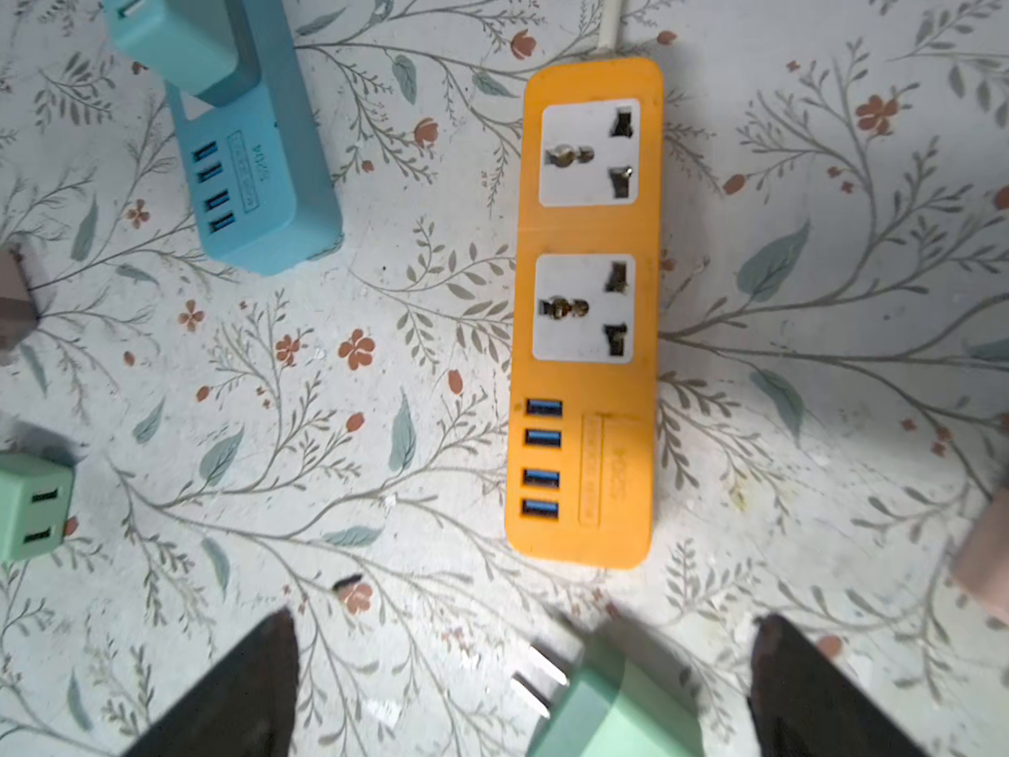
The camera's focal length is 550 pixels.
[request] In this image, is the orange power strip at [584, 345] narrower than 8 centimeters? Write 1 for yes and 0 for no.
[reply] 1
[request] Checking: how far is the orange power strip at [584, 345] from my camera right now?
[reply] about 18 centimeters
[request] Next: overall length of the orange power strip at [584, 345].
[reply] about 16 centimeters
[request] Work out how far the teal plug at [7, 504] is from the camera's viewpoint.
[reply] about 26 centimeters
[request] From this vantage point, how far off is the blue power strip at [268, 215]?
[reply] about 22 centimeters
